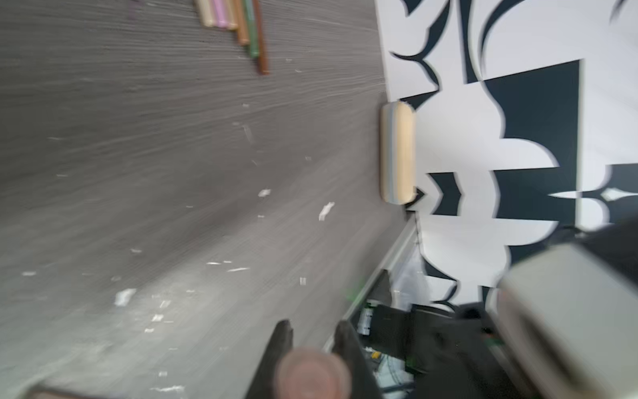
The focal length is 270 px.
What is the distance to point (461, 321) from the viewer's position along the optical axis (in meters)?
0.137

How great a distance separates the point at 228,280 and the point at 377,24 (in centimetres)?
49.5

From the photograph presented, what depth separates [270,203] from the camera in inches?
11.02

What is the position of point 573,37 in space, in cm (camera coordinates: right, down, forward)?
(39.9, -23.9, 42.0)

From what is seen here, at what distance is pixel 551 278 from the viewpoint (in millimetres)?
68

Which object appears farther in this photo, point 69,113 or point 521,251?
point 521,251

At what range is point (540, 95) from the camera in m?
0.466

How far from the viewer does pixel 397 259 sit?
56.0 centimetres

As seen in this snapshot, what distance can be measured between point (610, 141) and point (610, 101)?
0.060 m

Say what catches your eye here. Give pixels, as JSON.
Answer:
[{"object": "cap", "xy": [310, 388]}]

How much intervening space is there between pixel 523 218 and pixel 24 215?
2.281 feet

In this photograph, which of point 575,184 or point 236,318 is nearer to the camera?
point 236,318

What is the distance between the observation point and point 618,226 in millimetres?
69

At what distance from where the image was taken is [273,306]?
286 millimetres

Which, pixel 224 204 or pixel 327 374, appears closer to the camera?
pixel 327 374

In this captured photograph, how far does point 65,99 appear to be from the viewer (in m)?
0.148

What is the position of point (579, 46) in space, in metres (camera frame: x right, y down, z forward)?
(0.407, -0.225, 0.420)

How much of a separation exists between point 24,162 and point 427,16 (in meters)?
0.612
